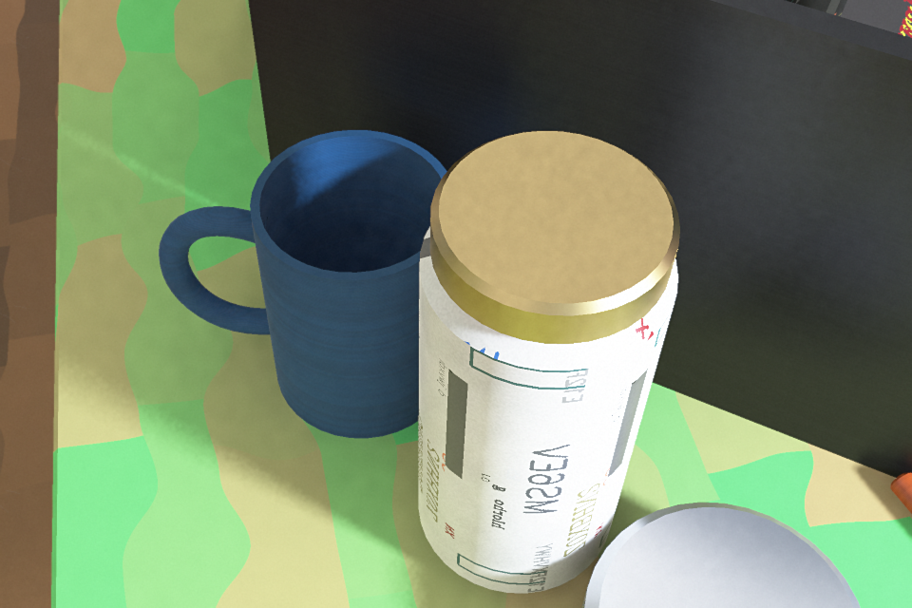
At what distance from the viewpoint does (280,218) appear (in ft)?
1.284

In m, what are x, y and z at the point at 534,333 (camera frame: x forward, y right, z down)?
(0.269, 0.018, 0.007)

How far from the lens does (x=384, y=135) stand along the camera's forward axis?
1.262 feet

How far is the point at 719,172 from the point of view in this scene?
0.346 metres

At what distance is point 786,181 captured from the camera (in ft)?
1.106

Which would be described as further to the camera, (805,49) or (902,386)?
(902,386)

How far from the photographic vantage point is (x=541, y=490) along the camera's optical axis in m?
0.321

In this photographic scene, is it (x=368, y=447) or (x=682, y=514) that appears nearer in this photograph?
(x=682, y=514)

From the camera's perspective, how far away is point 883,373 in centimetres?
37.6

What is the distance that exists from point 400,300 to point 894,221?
0.486 ft

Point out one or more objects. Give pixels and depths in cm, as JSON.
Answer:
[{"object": "mug", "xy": [316, 312], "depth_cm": 36.0}]

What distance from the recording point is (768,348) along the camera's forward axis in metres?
0.392

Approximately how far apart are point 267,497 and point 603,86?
0.181m

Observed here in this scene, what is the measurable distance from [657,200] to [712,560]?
12.7 cm

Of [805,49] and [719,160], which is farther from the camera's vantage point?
[719,160]

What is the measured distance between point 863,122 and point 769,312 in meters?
0.086

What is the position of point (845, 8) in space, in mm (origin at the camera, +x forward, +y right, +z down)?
(372, 126, -96)

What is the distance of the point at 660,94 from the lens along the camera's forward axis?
0.334 meters
